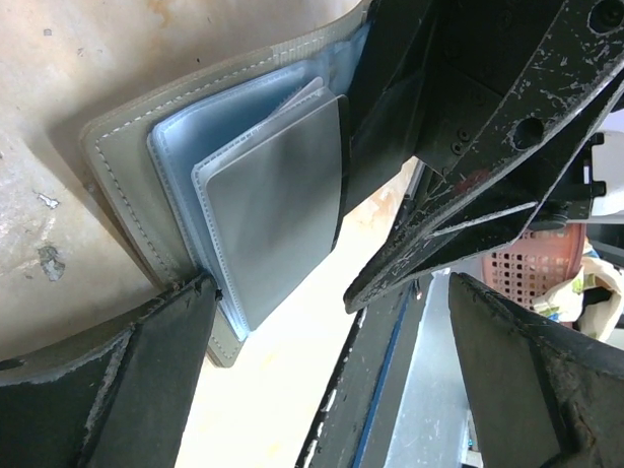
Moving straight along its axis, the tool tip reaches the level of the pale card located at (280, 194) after 15 millimeters.
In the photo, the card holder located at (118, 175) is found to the left of the gripper.
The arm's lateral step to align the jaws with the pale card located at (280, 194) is 15 millimeters to the left.
